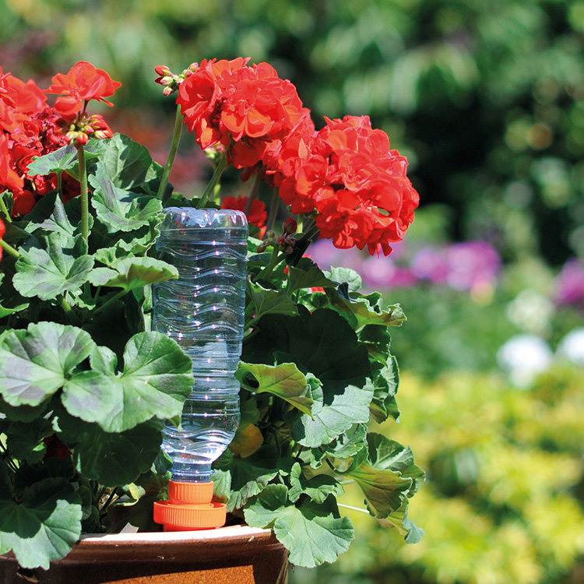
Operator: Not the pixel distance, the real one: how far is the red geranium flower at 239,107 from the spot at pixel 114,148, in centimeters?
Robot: 13.4 cm
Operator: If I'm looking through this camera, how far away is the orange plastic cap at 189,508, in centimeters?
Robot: 78.2 cm
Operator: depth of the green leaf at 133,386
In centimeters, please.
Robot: 73.5 cm
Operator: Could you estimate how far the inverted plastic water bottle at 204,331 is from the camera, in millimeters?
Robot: 862 mm
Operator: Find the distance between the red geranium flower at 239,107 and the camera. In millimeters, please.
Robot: 810 mm
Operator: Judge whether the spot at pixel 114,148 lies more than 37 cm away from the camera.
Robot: yes
